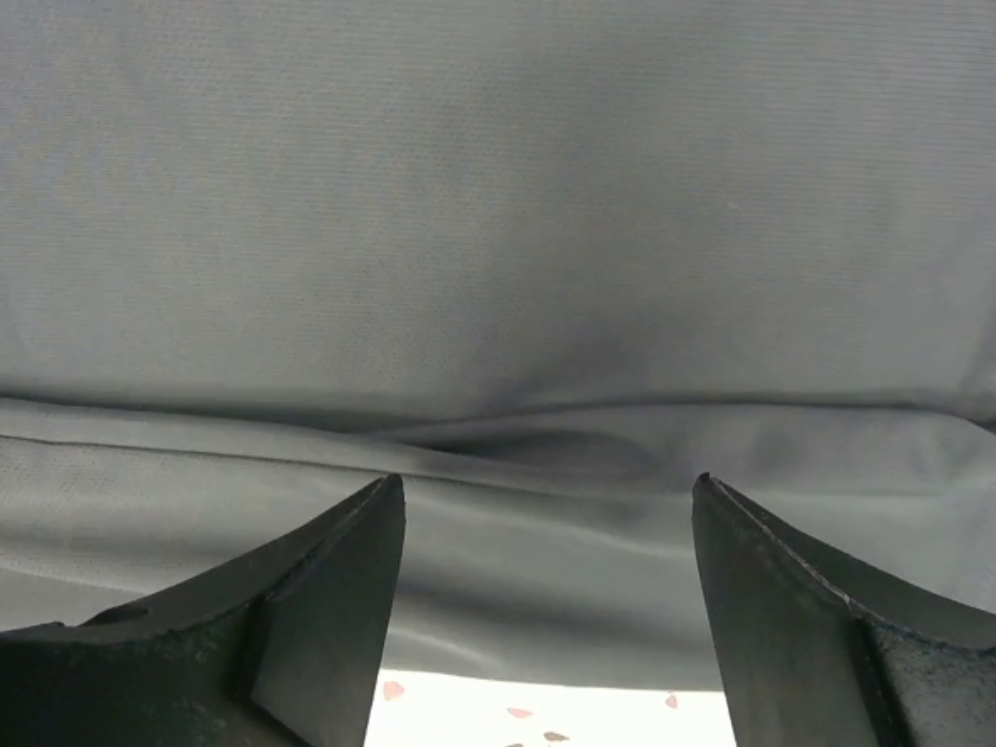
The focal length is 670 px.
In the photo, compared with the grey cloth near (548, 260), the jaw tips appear lower.
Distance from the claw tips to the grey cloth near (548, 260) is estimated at 5.4 centimeters.
